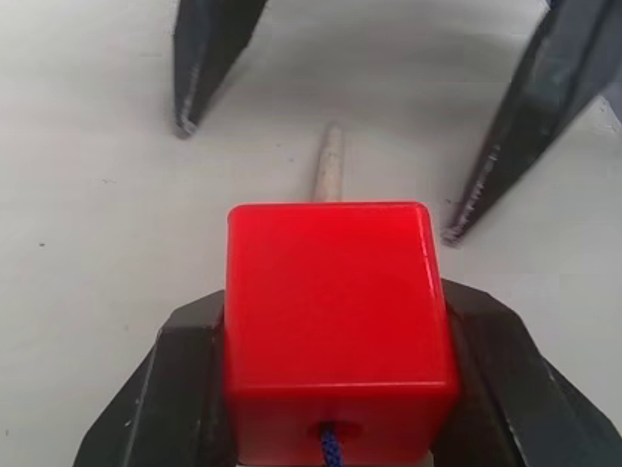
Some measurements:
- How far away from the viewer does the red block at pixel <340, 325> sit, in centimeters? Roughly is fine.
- 8 cm, roughly.
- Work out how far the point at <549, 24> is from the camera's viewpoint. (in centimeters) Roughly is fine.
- Its depth is about 12 cm.
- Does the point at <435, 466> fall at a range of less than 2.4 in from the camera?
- No.
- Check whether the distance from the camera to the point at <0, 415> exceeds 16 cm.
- No.
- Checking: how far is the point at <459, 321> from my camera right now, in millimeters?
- Estimated at 78 mm.
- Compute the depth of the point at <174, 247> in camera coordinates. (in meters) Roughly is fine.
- 0.12 m, roughly.
